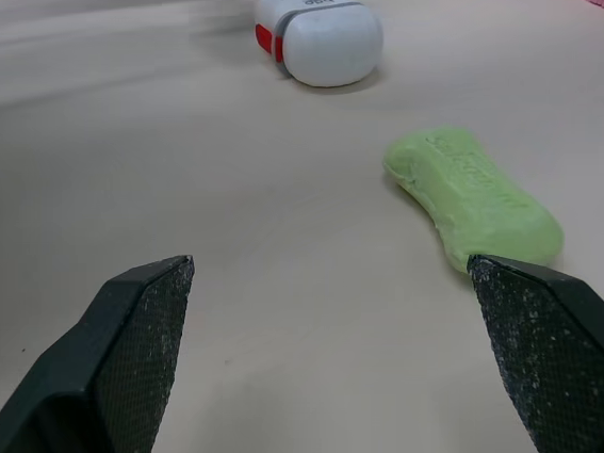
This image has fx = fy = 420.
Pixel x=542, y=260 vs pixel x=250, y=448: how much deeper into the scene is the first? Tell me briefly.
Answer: Compared with pixel x=250, y=448, pixel x=542, y=260 is farther from the lens by 5.3cm.
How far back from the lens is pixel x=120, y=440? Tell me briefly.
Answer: Relative to the camera, pixel x=120, y=440 sits at a depth of 6.1cm.
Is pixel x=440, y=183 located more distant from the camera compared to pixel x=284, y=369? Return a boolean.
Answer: true
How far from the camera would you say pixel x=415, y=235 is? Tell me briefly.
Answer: Looking through the camera, pixel x=415, y=235 is about 18.2cm away.
